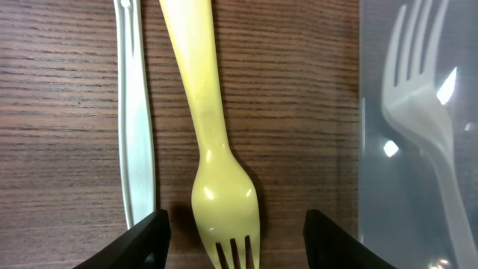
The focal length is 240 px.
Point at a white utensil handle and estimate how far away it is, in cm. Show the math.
Location: (135, 112)
Edge pixels: (118, 114), (149, 112)
Size in the image = √((149 − 118)² + (114 − 112)²) = 31 px
Actual size ≈ 1.2 cm
Distance from the camera = focal length × actual size / size in the image = 240 × 1.2 / 31 = 9.3 cm
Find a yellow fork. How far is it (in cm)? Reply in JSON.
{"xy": [210, 142], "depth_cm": 9.6}
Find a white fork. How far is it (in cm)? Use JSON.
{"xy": [422, 123], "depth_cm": 11.2}
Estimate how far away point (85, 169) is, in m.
0.098
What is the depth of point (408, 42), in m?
0.108
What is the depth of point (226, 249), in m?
0.099
